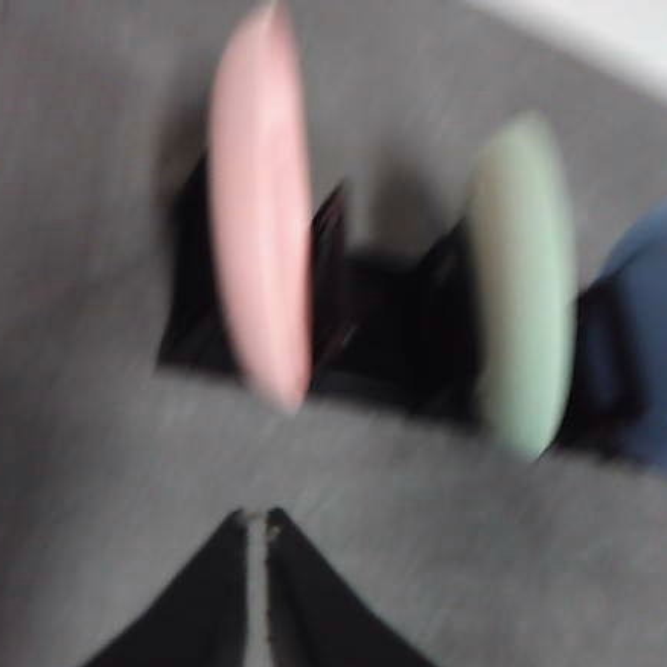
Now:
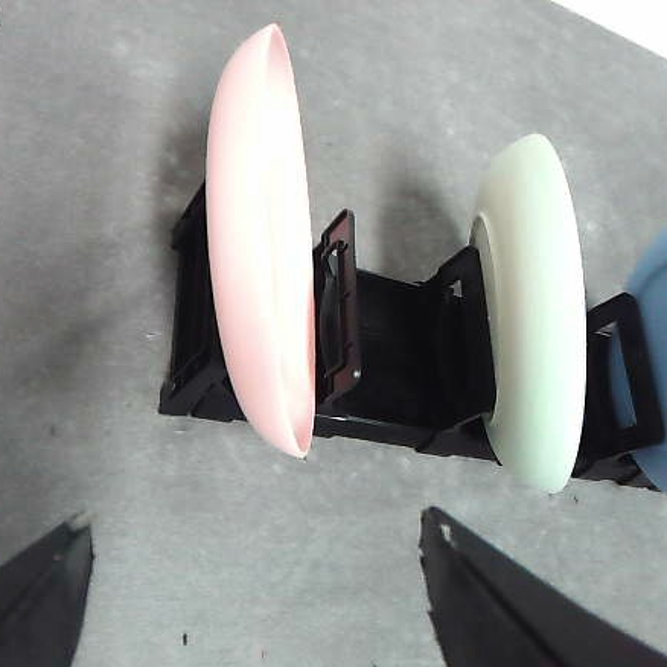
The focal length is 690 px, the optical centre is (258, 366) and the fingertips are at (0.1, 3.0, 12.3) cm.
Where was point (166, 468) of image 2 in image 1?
[164, 418]
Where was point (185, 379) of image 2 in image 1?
[184, 330]
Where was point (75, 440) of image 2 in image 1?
[75, 391]
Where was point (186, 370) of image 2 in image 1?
[186, 321]
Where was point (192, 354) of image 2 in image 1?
[192, 306]
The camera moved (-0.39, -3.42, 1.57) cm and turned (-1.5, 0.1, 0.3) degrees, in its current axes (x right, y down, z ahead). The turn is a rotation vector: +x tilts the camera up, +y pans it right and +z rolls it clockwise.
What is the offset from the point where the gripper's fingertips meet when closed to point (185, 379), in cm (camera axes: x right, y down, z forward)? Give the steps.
Same point in image 1: (184, 330)
Lens distortion: small
Corrected for the turn = (184, 330) rotated by (1.5, -0.1, -0.3) degrees = (182, 312)
Parallax in y = 312 - 379 = -67 px
Pixels from centre = 312 - 366 = -54 px
Depth = (focal length * move down - pixels from centre * move ahead) / parallax = (690 * (-3.42) - (-54) * 1.57) / (-67) = (-2359.8 - (-84.78)) / (-67) = -2275.02 / (-67) = 34.0 cm
Right of the camera = (x - centre x) * depth / focal length = (185 - 258) * 34.0 / 690 = -3.6 cm
Down from the camera = (y - centre y) * depth / focal length = (379 - 366) * 34.0 / 690 = 0.6 cm
From the fingertips = (right, down, depth) - fingertips = (-3.6, 0.6, 34.0) - (0.1, 3.0, 12.3) = (-3.7, -2.4, 21.7) cm
If I closed now, would that point be between the fingertips? no
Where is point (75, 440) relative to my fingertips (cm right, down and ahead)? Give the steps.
Same point in image 1: (75, 391)
Lens distortion: small
Corrected for the turn = (75, 391) rotated by (1.5, -0.1, -0.3) degrees = (74, 374)
Parallax in y = 374 - 440 = -66 px
Pixels from centre = 374 - 366 = 8 px
Depth = (focal length * move down - pixels from centre * move ahead) / parallax = (690 * (-3.42) - 8 * 1.57) / (-66) = (-2359.8 - 12.56) / (-66) = -2372.36 / (-66) = 35.9 cm
Right of the camera = (x - centre x) * depth / focal length = (75 - 258) * 35.9 / 690 = -9.5 cm
Down from the camera = (y - centre y) * depth / focal length = (440 - 366) * 35.9 / 690 = 3.9 cm
From the fingertips = (right, down, depth) - fingertips = (-9.5, 3.9, 35.9) - (0.1, 3.0, 12.3) = (-9.6, 0.9, 23.6) cm
If I closed now, would that point be between the fingertips? no
